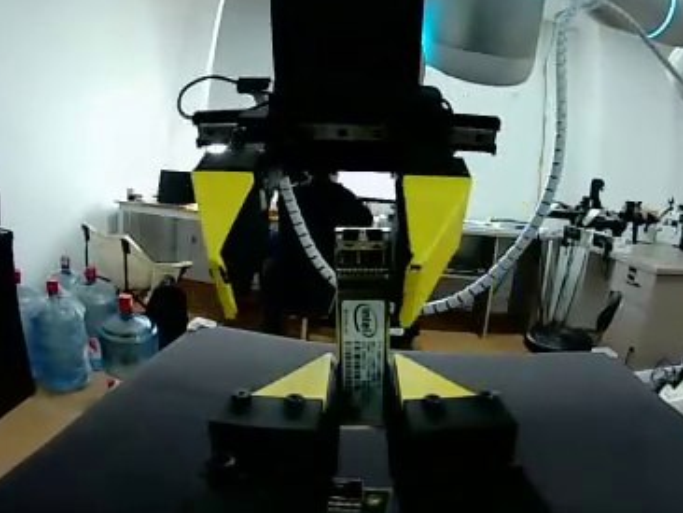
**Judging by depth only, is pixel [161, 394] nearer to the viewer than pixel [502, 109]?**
Yes

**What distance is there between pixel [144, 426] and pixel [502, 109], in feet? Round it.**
10

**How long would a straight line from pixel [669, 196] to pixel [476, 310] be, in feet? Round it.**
6

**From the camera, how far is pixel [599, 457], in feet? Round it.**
1

